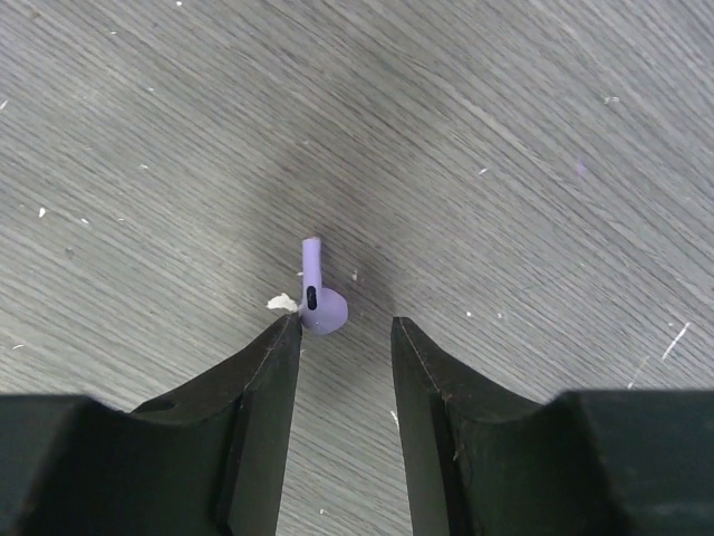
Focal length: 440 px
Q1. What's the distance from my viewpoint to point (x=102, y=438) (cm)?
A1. I'd estimate 3.9 cm.

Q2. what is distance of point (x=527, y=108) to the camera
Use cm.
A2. Close to 14.3 cm.

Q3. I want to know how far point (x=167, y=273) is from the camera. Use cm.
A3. Approximately 14.9 cm.

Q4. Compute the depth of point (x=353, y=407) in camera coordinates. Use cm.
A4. I'd estimate 16.8 cm.

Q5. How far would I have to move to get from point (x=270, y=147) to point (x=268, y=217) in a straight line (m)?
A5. They're about 0.022 m apart.

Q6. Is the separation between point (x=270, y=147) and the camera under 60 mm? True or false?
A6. false

